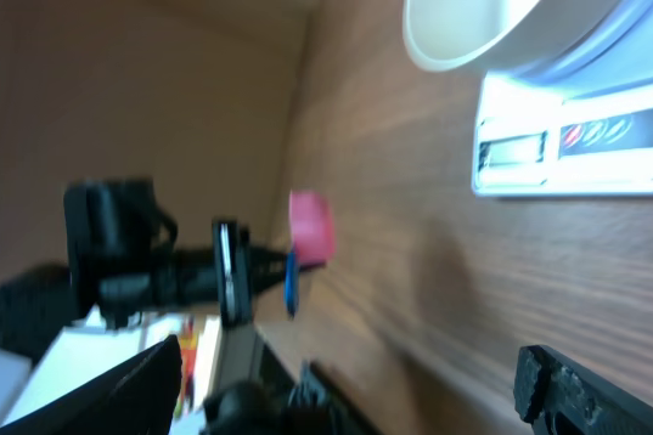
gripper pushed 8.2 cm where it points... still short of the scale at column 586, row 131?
yes
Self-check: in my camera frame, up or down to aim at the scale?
up
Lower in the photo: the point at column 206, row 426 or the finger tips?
the point at column 206, row 426
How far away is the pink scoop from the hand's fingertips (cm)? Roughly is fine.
27 cm
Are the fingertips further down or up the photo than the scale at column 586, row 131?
down
